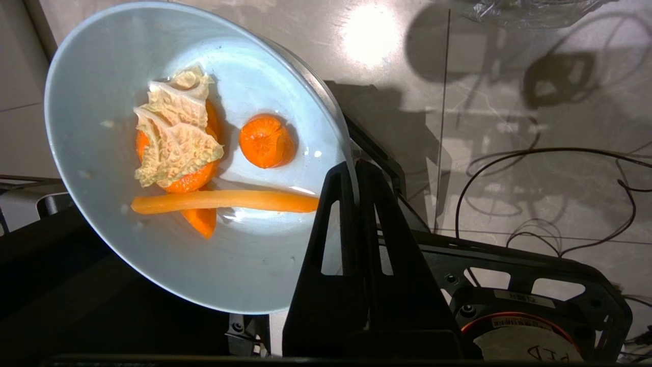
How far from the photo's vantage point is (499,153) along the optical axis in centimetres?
70.0

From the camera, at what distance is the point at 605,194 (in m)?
0.683

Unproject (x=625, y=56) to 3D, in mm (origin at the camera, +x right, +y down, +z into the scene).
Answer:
(524, -226, 576)

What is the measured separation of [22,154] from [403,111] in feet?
4.010

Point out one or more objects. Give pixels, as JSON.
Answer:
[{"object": "dish", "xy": [168, 153]}]

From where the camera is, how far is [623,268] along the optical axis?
744mm

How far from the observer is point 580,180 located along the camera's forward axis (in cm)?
68.3

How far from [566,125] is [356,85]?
0.429 m

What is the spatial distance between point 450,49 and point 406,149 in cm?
22.2

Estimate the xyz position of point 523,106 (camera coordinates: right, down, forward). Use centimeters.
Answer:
(38.9, -15.6, 65.0)

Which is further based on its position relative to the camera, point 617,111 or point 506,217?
point 506,217

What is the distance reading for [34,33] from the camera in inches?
34.91

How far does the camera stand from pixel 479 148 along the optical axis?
706 millimetres

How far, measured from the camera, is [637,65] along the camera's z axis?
57.7cm

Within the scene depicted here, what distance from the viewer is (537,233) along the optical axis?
0.754 metres

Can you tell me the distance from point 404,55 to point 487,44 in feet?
0.506

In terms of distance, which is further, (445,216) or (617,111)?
(445,216)
